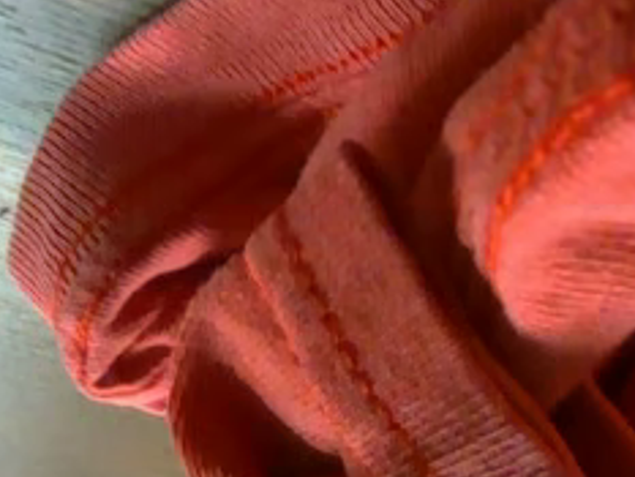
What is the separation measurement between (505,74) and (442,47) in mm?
14

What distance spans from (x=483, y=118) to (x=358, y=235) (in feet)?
0.06

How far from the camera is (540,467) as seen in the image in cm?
8.2

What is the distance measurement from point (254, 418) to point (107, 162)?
0.04m

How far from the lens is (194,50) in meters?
0.11

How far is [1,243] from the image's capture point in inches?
6.37

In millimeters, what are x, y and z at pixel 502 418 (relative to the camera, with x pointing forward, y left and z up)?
(82, -17, -17)

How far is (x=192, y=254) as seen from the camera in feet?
0.37

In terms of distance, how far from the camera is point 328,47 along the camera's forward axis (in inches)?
3.94

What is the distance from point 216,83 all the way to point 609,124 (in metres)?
0.05

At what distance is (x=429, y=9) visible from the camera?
3.70 inches

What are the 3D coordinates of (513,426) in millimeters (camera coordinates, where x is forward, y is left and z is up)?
(82, -18, -18)

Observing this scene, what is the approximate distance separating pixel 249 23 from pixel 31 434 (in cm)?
16.8

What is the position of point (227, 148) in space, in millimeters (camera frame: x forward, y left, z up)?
(109, 11, 11)

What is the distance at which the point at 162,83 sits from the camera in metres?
0.11

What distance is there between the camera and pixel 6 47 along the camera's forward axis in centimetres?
12.1

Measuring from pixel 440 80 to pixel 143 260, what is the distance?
44 mm

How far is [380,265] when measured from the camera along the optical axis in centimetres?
8.8
